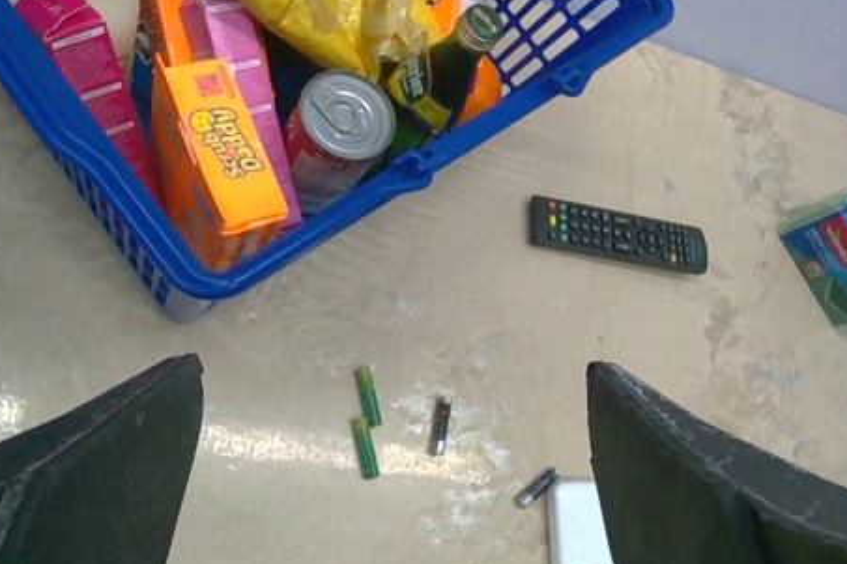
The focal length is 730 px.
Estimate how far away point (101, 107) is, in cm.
40.9
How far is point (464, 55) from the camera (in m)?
0.47
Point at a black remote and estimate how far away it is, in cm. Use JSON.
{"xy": [563, 226], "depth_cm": 64.4}
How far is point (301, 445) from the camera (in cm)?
50.5
